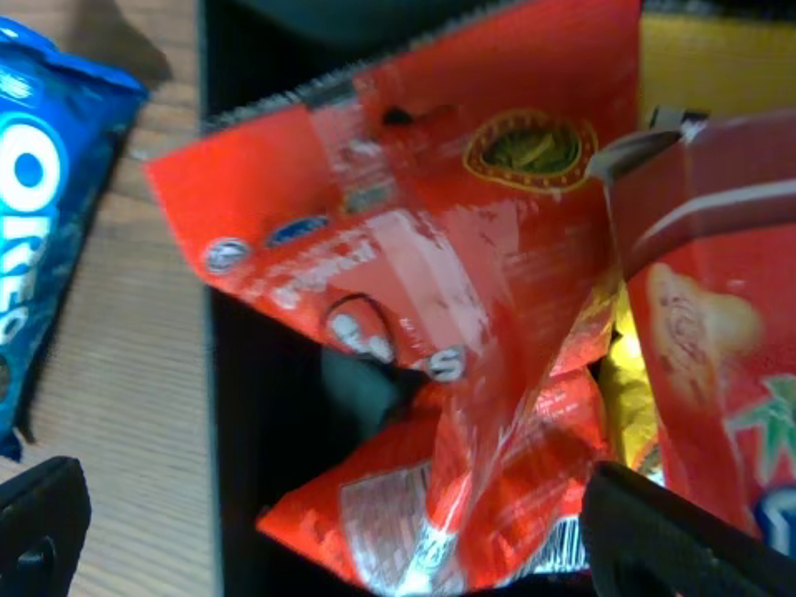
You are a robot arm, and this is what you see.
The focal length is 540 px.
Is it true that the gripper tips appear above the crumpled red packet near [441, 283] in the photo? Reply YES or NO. NO.
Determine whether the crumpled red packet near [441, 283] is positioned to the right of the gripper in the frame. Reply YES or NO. YES.
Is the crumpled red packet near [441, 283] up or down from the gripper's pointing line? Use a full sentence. In gripper coordinates, the vertical direction toward the crumpled red packet near [441, 283] is up.
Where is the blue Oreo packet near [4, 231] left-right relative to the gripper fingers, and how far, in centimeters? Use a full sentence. In the left-right direction, the blue Oreo packet near [4, 231] is displaced from the claw by 12 centimeters to the left.
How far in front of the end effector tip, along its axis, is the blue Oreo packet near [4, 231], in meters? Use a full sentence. The gripper's remaining advance to be level with the blue Oreo packet near [4, 231] is 0.11 meters.
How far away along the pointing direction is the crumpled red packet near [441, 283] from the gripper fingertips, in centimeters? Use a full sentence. Only counting the approach direction, the crumpled red packet near [441, 283] is forward of the fingertip plane by 2 centimeters.
